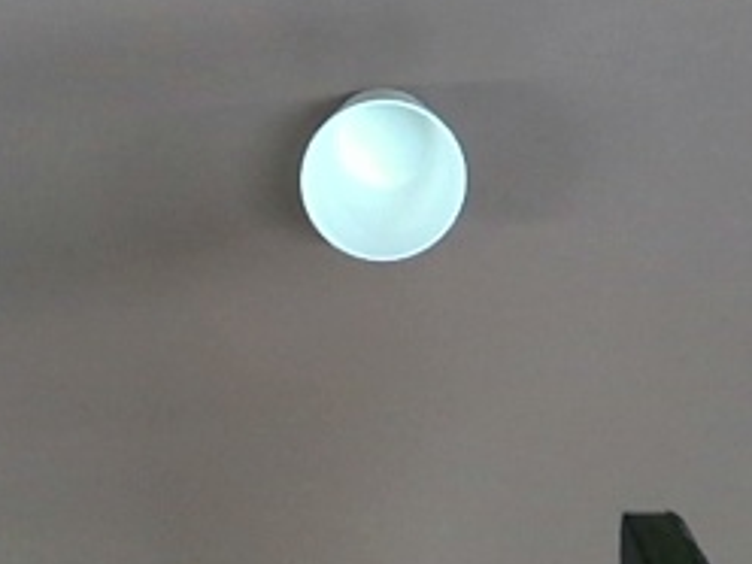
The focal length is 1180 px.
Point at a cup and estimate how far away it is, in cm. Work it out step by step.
Pixel: (383, 177)
Opposite edges: (325, 238), (441, 122)
Apparent size = √((441 - 325)² + (238 - 122)²) = 164 px
Real size ≈ 8.0 cm
Distance from the camera = focal length · real size / apparent size = 1180 · 8.0 / 164 = 57.6 cm
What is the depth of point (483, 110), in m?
0.615
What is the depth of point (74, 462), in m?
0.660
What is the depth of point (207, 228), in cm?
63.1
